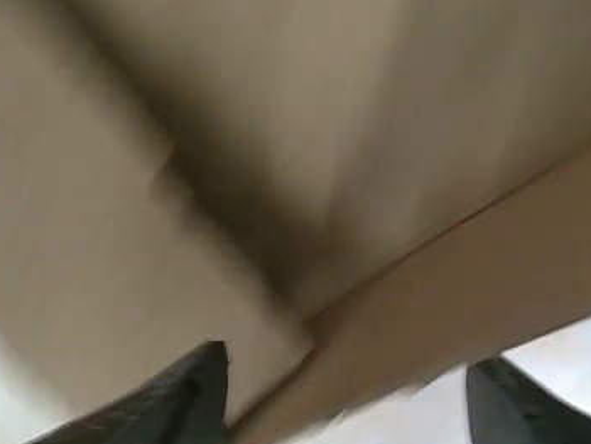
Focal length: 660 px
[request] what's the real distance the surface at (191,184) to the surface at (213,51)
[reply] 1.7 inches
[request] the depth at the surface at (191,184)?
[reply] 8.0 inches
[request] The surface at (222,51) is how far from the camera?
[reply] 7.0 inches
